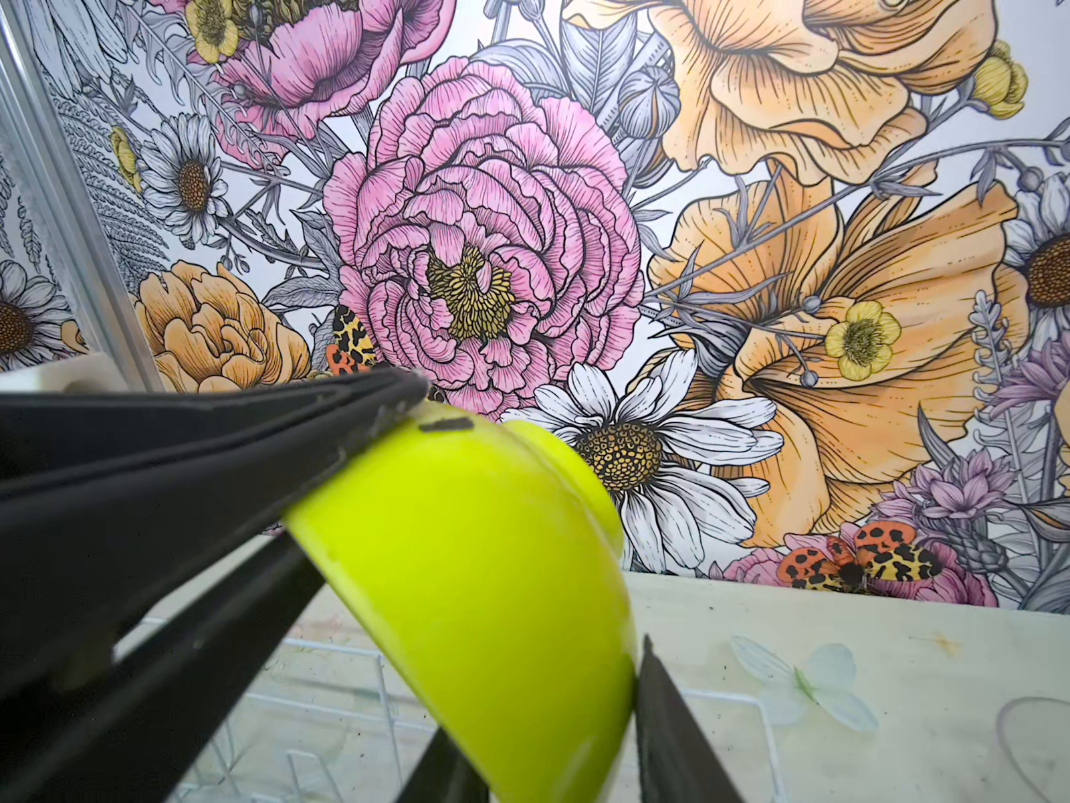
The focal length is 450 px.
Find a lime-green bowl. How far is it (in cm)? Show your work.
Location: (463, 533)
Edges: (387, 435), (622, 733)
Apparent size = √((622 − 387)² + (733 − 435)²) = 380 px
True size ≈ 6.3 cm
Depth = focal length × true size / apparent size = 450 × 6.3 / 380 = 7.5 cm
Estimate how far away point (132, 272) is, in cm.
56.0
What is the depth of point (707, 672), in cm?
40.0
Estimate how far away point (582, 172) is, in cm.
41.0
